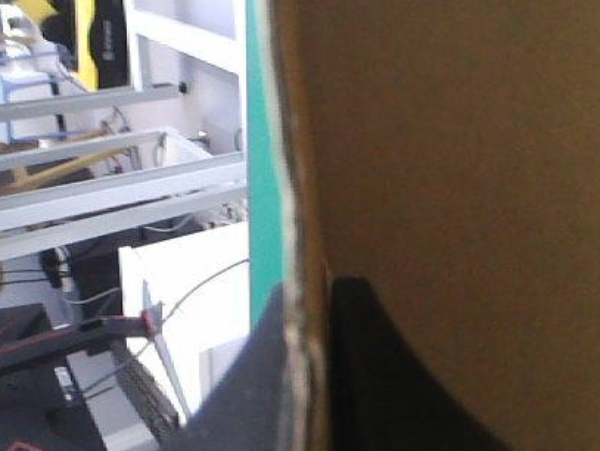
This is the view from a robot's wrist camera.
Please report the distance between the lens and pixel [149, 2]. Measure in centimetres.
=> ~308.6 centimetres
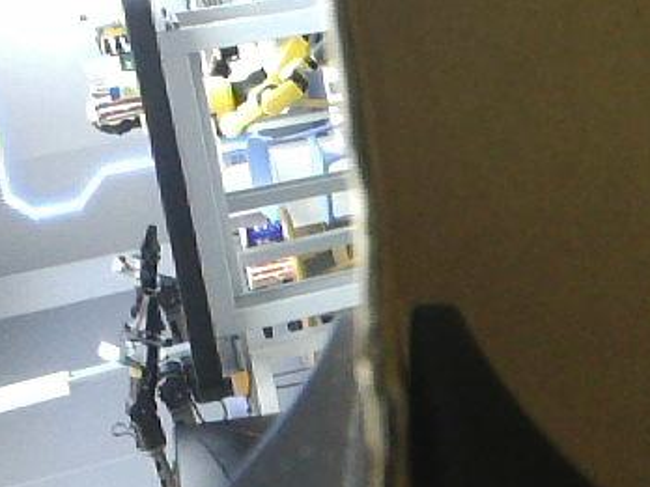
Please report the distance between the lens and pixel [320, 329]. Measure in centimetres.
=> ~212.4 centimetres
